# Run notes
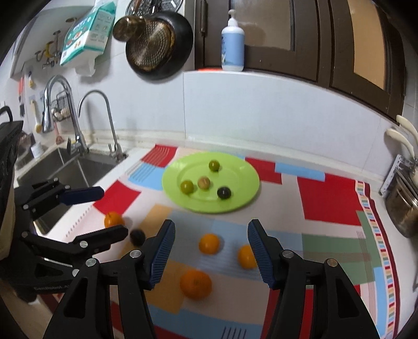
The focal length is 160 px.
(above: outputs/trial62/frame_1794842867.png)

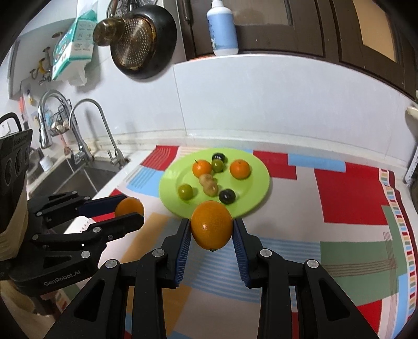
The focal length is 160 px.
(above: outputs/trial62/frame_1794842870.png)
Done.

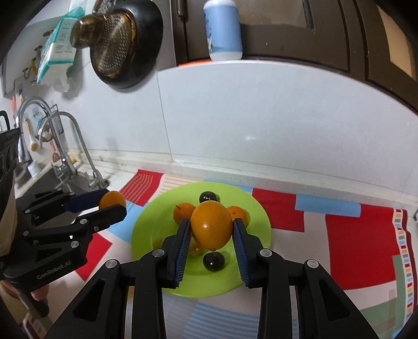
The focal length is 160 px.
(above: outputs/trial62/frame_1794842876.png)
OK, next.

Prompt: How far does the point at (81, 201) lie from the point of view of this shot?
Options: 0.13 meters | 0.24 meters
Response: 0.13 meters

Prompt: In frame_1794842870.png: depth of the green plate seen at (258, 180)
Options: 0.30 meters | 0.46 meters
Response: 0.30 meters

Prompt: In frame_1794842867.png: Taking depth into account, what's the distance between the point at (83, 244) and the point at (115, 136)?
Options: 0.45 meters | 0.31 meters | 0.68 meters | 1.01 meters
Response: 0.45 meters

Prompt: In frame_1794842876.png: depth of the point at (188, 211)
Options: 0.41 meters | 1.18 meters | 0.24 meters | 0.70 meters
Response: 0.24 meters

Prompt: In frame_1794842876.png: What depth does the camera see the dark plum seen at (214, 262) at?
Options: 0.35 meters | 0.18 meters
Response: 0.18 meters

